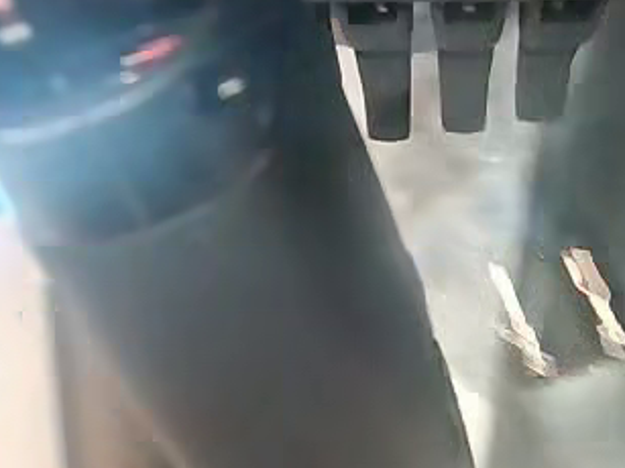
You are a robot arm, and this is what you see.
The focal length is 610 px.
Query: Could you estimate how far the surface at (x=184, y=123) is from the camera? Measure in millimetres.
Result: 60 mm.
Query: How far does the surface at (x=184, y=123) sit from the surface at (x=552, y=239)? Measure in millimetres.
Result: 335 mm.
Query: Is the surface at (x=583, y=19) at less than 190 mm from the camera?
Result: Yes.
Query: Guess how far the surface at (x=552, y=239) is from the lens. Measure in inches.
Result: 14.0 in.
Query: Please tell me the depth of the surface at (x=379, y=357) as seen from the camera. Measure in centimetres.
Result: 8.8 cm.
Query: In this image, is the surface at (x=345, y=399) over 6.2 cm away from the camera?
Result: Yes.
